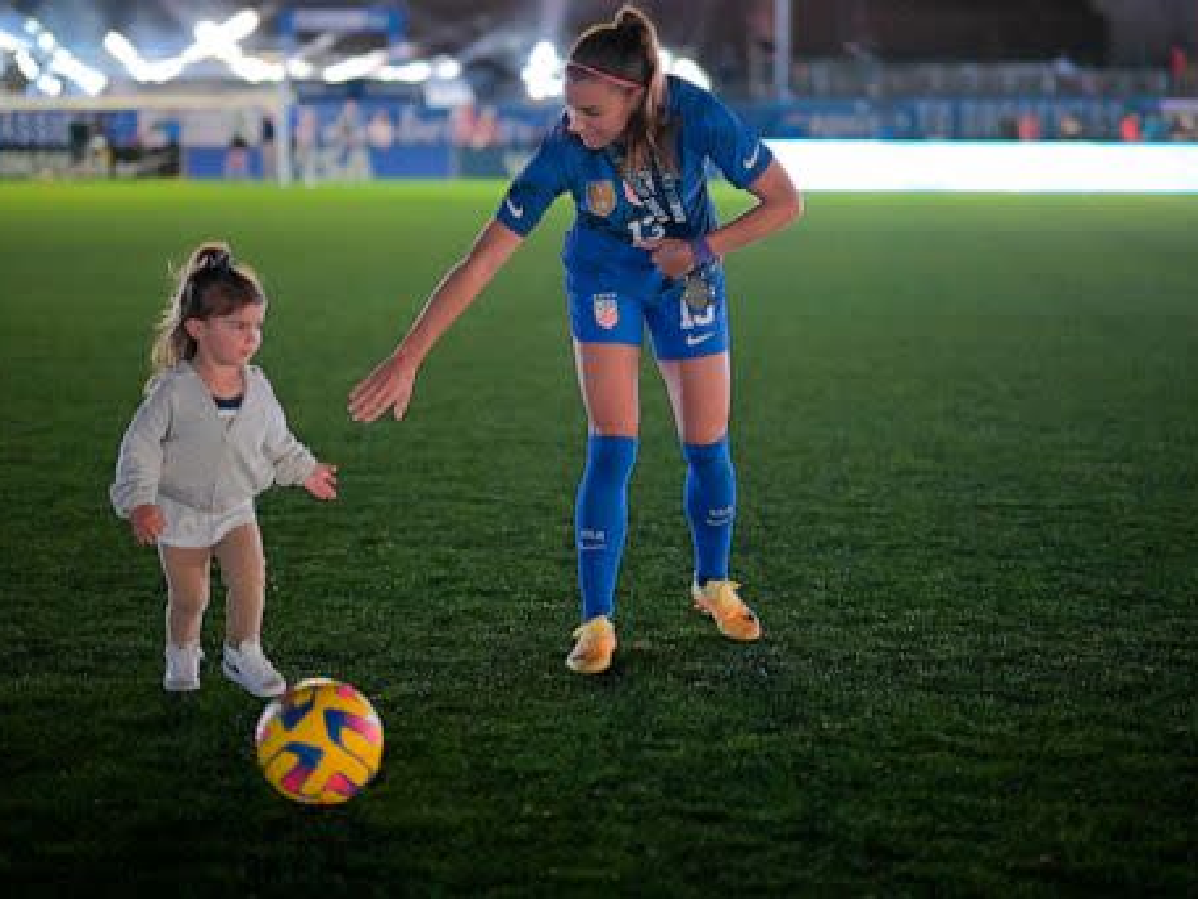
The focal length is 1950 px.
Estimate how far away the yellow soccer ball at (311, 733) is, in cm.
412.1
